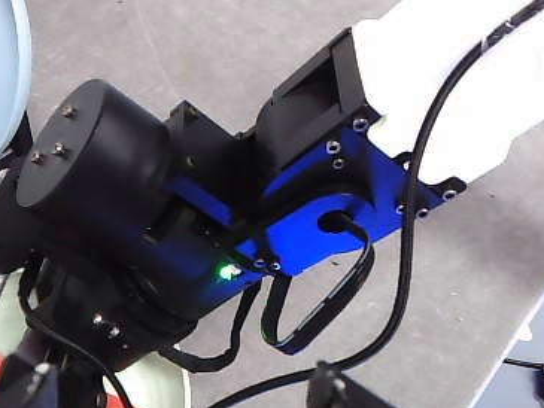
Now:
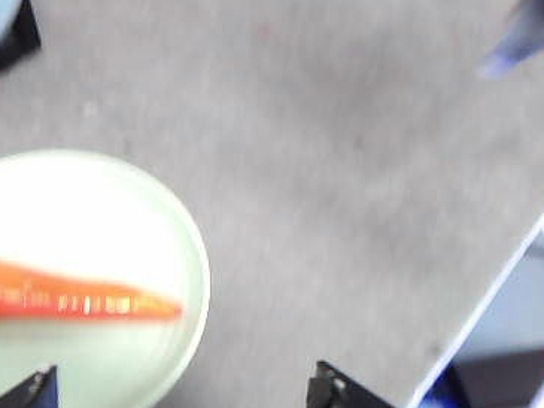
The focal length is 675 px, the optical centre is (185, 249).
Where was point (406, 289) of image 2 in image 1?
out of view
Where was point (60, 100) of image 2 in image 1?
hidden
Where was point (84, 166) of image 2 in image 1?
hidden
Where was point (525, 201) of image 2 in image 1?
[495, 323]
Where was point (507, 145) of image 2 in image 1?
[477, 267]
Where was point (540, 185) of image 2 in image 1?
[509, 307]
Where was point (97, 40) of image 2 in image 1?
hidden
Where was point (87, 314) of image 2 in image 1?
out of view
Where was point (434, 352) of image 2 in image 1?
out of view
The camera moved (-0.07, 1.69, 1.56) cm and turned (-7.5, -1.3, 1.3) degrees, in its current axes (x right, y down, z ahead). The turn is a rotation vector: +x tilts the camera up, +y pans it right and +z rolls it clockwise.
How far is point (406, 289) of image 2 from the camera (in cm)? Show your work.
Match in image 1: out of view, so can't triangulate
Depth by eye ≈ 42.7 cm
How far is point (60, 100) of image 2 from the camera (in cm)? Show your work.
Match in image 1: hidden, so can't triangulate
Depth by eye ≈ 51.6 cm
